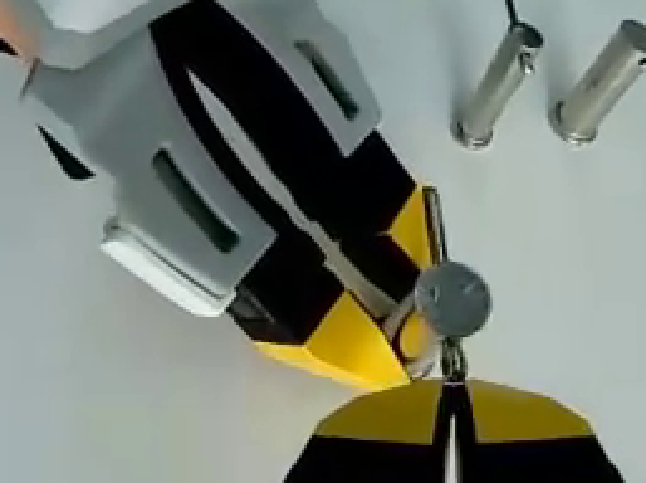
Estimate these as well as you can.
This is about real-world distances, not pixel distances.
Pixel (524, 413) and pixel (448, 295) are four centimetres apart.
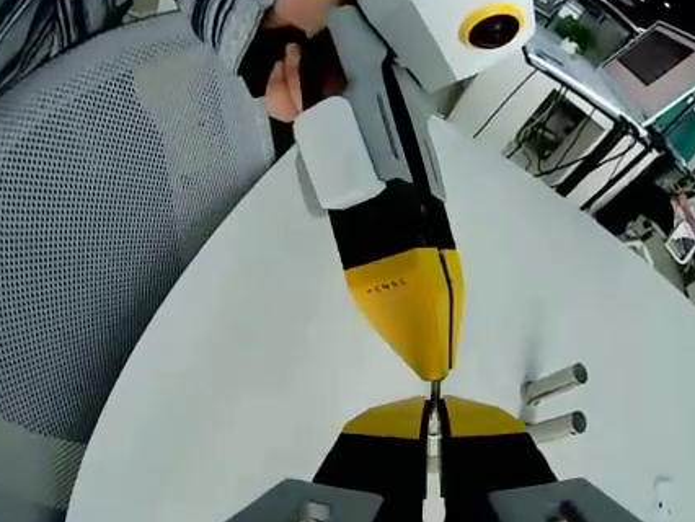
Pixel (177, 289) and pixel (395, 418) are twenty centimetres apart.
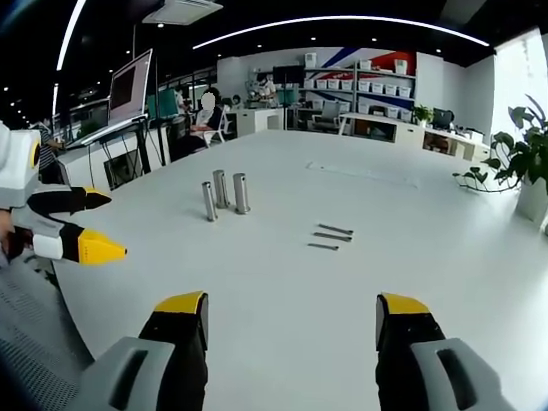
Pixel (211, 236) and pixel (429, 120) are three hundred thirty-five centimetres apart.
